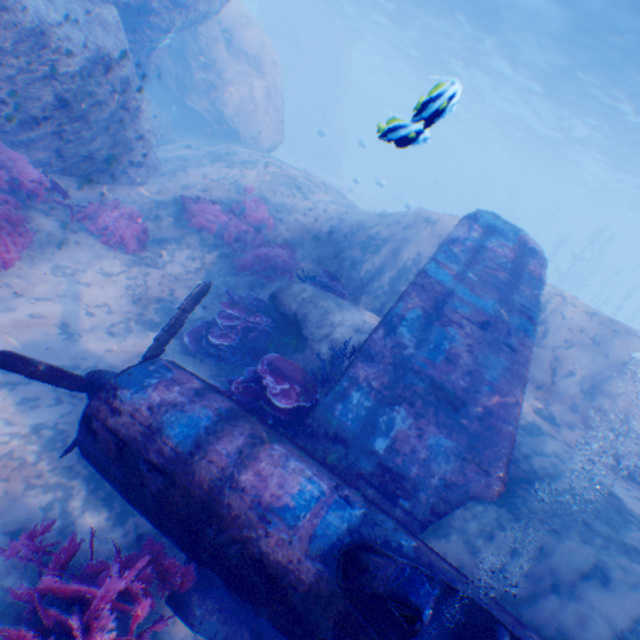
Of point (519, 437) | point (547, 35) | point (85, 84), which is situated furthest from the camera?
point (547, 35)

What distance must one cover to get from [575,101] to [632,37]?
34.5 feet

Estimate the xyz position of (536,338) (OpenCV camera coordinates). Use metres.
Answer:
(4.55, 0.39, 8.53)

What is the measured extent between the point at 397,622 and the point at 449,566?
0.97 metres

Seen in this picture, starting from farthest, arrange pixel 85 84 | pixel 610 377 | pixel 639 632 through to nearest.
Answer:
1. pixel 85 84
2. pixel 610 377
3. pixel 639 632

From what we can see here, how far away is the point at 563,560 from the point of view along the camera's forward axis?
4343 mm

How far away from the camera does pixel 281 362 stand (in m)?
6.21

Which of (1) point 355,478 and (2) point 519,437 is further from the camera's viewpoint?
(2) point 519,437

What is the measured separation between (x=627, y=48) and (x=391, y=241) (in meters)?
16.3

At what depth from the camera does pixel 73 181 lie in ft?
34.2

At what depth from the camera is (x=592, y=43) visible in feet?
60.2

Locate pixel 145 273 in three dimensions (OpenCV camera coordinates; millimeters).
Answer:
(-3572, -968, 9180)

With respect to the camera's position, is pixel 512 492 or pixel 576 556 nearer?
pixel 576 556

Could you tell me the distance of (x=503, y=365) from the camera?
6.25 m

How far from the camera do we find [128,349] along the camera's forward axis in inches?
281

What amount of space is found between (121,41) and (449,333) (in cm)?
960

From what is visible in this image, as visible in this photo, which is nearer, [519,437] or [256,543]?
[256,543]

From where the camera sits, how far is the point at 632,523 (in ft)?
15.0

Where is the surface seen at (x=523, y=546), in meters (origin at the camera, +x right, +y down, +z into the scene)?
(2.28, 2.53, 4.59)

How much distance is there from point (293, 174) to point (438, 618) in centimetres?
1366

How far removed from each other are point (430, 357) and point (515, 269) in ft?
8.44

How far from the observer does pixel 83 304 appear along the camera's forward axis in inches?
295

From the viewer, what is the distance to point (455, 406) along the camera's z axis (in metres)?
5.84
